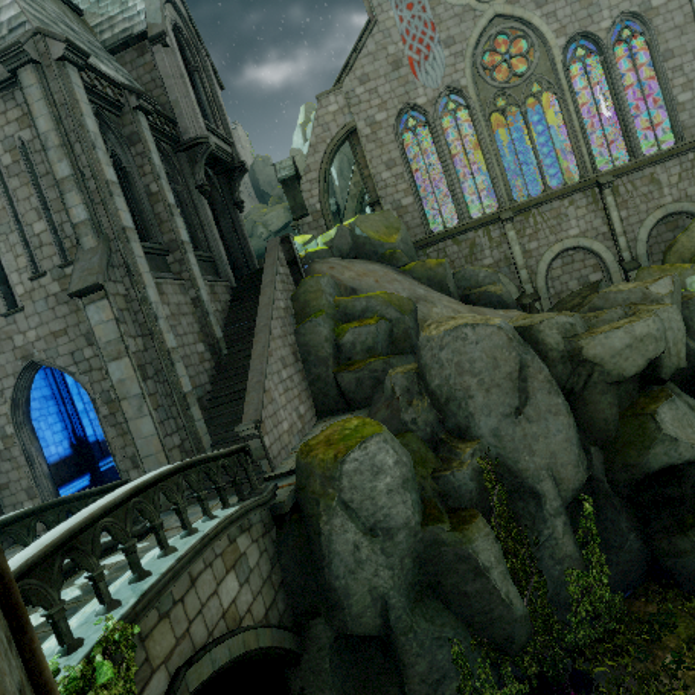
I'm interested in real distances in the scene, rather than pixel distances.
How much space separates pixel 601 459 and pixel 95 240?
46.7ft

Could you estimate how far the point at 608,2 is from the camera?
24.1 m

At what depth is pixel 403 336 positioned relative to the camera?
18.2m

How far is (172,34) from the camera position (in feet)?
63.9

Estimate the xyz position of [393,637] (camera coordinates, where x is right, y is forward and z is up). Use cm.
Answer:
(93, 974, -586)

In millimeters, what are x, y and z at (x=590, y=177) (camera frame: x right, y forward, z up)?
(12132, 24585, 8459)

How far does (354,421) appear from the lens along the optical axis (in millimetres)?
11567

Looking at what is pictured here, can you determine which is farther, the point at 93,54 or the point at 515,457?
the point at 93,54

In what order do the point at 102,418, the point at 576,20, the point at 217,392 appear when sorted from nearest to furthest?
the point at 102,418, the point at 217,392, the point at 576,20

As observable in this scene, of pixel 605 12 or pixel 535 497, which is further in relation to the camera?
pixel 605 12

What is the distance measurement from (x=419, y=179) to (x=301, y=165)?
13.7 metres

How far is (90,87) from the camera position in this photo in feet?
47.1

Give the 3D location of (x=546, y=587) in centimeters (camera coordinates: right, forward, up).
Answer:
(459, 1121, -556)

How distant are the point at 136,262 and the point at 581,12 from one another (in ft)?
82.0

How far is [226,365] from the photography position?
16169 mm

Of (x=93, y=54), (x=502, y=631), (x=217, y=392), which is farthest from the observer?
(x=93, y=54)

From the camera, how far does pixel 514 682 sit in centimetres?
1048

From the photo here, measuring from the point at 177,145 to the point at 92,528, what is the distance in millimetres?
16854

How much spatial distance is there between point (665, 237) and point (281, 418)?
22179 millimetres

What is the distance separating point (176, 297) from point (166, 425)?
176 inches

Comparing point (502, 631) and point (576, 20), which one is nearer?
point (502, 631)

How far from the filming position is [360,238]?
2396cm

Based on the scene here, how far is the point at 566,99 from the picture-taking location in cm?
2485
